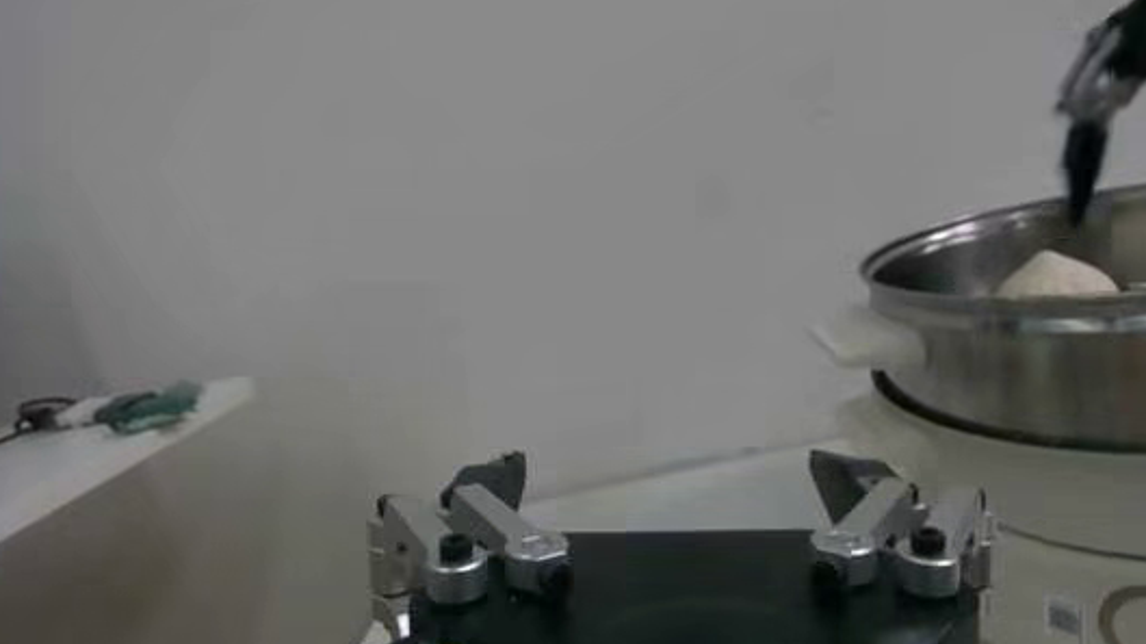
Question: Width across the cream-white handle, please. I need it in cm.
Answer: ~6.2 centimeters

Question: Estimate the camera's range to the cream-white handle. I need it in cm.
Answer: ~39.8 centimeters

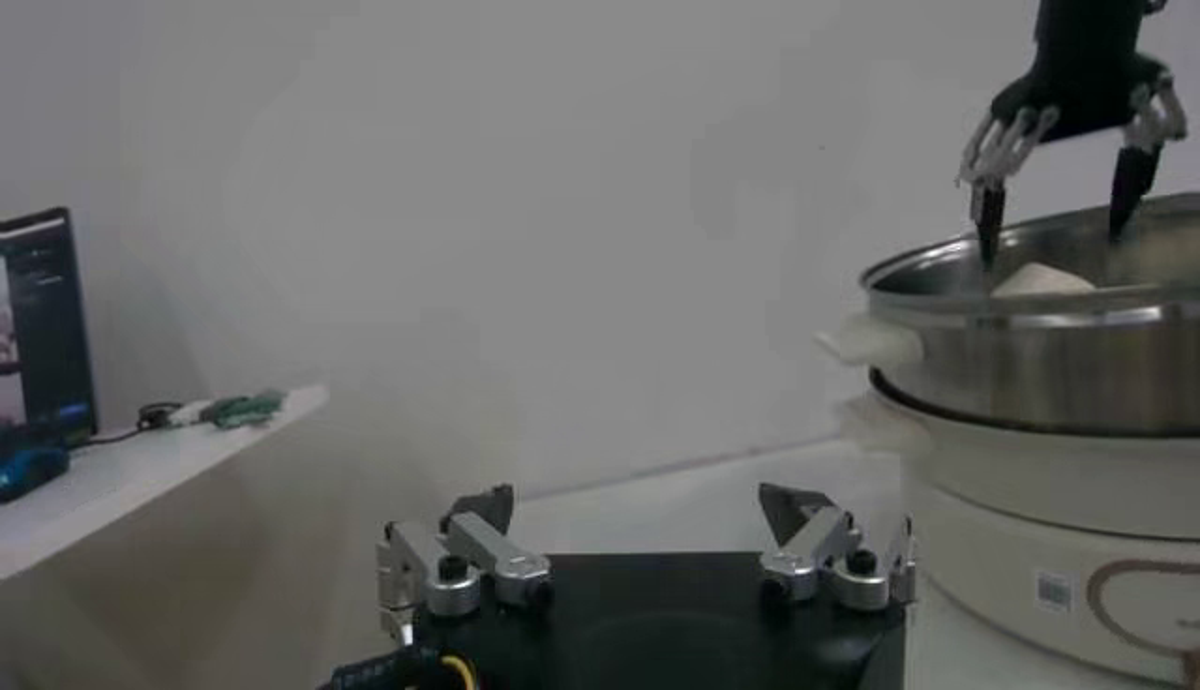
Question: Estimate the camera's range to the cream-white handle at (876, 344). I need it in cm.
Answer: ~38.0 centimeters

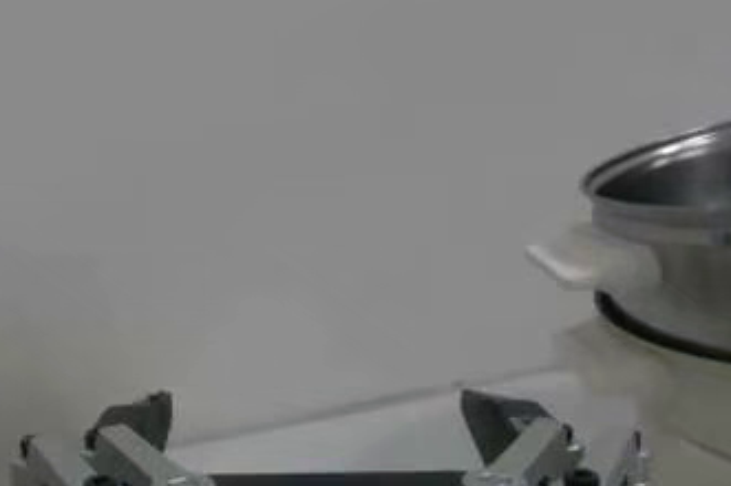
Question: Estimate the camera's range to the cream-white handle. I need it in cm.
Answer: ~38.2 centimeters

